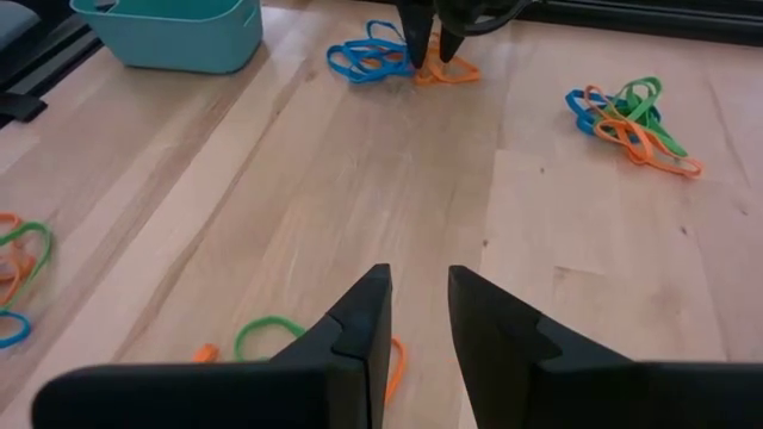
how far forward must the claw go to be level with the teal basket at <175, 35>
roughly 27.5 cm

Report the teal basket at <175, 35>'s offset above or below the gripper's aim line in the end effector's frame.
8.6 cm up

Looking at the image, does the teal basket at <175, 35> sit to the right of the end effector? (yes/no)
no

